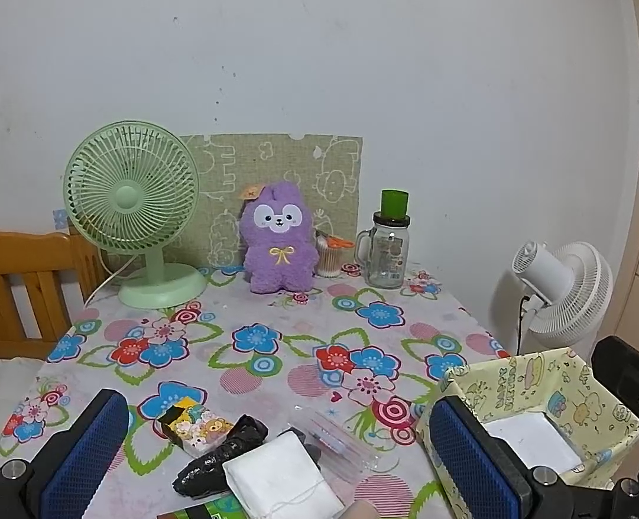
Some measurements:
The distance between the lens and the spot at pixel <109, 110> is 0.608m.
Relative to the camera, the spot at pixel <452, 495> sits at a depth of 0.264m.
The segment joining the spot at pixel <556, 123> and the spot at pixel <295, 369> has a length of 0.941m.
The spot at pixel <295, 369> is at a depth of 0.462m.
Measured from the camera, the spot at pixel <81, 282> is 0.674m away.
